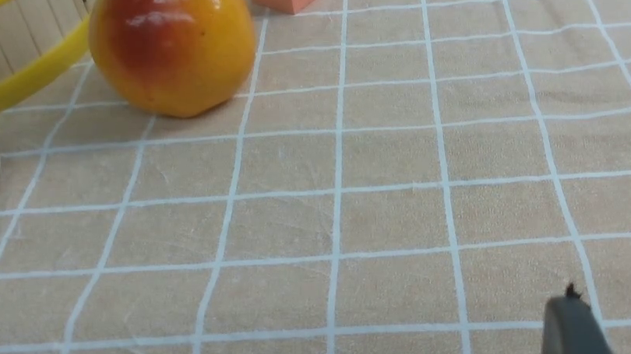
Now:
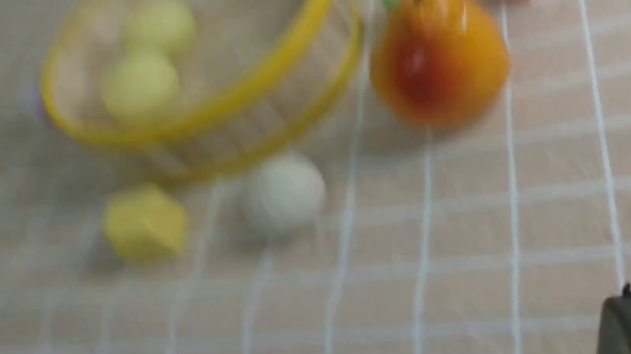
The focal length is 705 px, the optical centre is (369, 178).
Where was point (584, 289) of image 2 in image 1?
[289, 298]
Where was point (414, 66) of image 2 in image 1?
[136, 16]
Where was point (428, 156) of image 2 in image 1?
[143, 146]
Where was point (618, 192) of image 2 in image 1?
[346, 197]
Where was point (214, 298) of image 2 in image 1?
out of view
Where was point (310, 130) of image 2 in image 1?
[4, 108]
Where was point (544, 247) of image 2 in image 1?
[253, 249]
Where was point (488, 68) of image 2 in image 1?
[222, 44]
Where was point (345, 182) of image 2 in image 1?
[32, 165]
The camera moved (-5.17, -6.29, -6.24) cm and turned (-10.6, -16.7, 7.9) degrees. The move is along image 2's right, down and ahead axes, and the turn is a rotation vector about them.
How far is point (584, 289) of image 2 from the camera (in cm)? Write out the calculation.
Match in image 1: (289, 298)
Lens distortion: small
With the camera's turn undone = (289, 298) rotated by (10.6, 16.7, -7.9) degrees = (504, 162)
Disparity in y = 162 - 289 = -127 px
Pixels from centre = 162 - 178 = -16 px
Depth = (focal length * move down - pixels from centre * move ahead) / disparity = (705 * (-6.29) - (-16) * (-6.24)) / (-127) = (-4434.45 - 99.84) / (-127) = -4534.29 / (-127) = 35.7 cm
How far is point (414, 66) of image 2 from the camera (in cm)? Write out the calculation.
Match in image 1: (136, 16)
Lens distortion: small
With the camera's turn undone = (136, 16) rotated by (10.6, 16.7, -7.9) degrees = (314, -95)
Disparity in y = -95 - 66 = -161 px
Pixels from centre = -95 - 178 = -273 px
Depth = (focal length * move down - pixels from centre * move ahead) / disparity = (705 * (-6.29) - (-273) * (-6.24)) / (-161) = (-4434.45 - 1703.52) / (-161) = -6137.97 / (-161) = 38.1 cm
